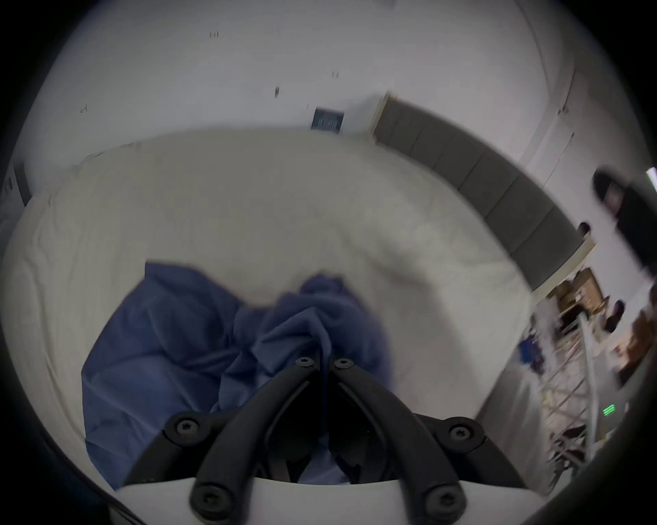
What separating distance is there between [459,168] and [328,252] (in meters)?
0.696

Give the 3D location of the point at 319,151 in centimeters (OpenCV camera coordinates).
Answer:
(-3.1, -37.3, 58.1)

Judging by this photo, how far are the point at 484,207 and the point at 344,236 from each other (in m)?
0.608

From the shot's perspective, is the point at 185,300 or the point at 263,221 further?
the point at 263,221

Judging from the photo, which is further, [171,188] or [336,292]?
[171,188]

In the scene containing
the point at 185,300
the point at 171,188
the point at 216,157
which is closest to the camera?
the point at 185,300

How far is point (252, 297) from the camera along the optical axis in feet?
0.731

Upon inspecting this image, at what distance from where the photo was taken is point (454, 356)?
0.249 metres

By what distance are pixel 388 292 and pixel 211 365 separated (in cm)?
25.6

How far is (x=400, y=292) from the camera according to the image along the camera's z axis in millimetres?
299

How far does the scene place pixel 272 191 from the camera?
0.365 metres

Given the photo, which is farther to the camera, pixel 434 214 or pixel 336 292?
pixel 434 214

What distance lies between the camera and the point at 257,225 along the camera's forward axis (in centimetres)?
29.6

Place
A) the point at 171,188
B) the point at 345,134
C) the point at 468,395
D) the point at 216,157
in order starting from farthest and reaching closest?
the point at 345,134, the point at 216,157, the point at 171,188, the point at 468,395

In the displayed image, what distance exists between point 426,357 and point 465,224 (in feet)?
1.659

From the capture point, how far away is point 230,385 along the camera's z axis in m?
0.138

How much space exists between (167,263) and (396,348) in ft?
1.088

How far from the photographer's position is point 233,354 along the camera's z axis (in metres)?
0.162

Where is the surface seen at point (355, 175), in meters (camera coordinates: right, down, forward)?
(0.077, -0.257, 0.524)

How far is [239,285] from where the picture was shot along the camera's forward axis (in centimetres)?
22.6

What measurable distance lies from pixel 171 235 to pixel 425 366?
0.419m

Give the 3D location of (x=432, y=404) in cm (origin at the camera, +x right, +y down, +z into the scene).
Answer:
(14.1, 19.2, 19.5)

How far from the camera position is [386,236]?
0.376 m
